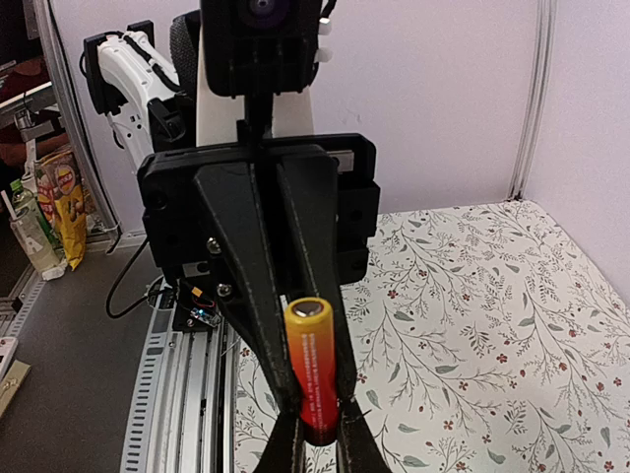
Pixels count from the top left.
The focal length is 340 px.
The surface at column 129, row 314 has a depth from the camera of 52.5 cm.
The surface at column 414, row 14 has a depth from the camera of 52.7 cm.
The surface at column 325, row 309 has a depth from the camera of 6.9 cm.
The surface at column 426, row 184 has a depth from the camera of 76.2 cm.
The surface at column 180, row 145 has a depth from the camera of 22.2 cm.
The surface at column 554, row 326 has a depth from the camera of 44.0 cm.
